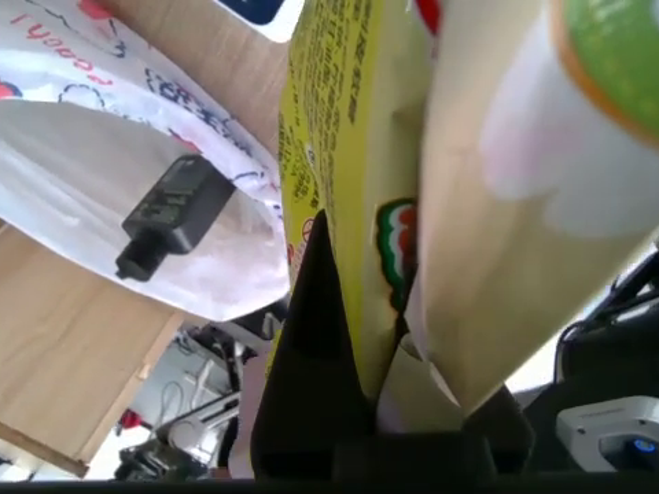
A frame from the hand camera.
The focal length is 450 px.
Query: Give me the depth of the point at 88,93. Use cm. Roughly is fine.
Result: 30 centimetres
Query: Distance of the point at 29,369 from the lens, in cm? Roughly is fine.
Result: 61 centimetres
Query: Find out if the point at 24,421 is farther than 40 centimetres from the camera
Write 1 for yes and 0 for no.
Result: 1
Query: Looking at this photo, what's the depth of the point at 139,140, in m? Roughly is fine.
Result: 0.44 metres
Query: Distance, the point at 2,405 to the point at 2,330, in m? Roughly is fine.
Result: 0.10 metres
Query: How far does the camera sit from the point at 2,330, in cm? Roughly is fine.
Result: 61 centimetres
